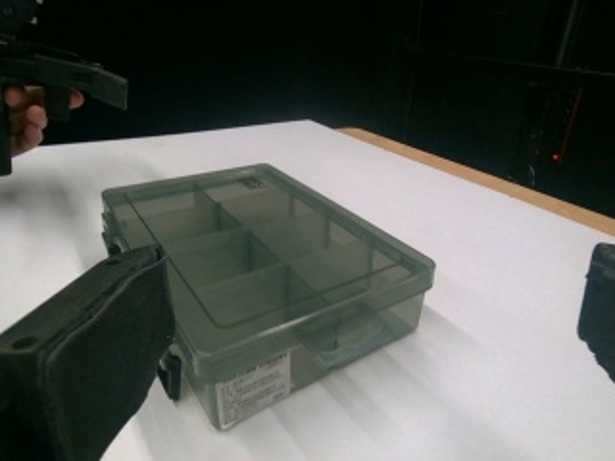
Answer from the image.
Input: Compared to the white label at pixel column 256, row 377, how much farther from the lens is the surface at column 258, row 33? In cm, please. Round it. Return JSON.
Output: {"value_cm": 69}
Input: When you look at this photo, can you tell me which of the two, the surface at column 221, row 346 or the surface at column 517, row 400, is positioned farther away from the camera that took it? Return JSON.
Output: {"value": "surface at column 517, row 400"}
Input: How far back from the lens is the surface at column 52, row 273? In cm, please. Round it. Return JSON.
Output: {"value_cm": 29}
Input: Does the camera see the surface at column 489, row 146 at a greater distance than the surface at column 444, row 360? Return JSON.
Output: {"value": true}
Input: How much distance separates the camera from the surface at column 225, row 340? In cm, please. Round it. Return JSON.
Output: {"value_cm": 17}
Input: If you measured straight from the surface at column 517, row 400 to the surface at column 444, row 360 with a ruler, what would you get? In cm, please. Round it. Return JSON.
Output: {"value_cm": 4}
